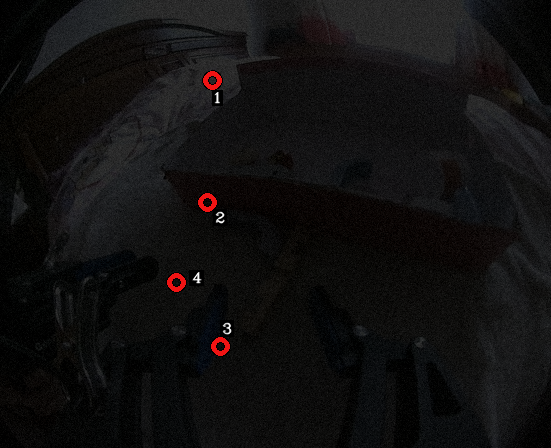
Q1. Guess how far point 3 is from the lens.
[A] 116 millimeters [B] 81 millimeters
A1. A

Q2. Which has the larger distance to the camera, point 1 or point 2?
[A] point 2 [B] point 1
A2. B

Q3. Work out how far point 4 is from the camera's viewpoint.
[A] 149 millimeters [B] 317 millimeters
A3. A

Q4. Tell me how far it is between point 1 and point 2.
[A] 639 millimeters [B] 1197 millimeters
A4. A

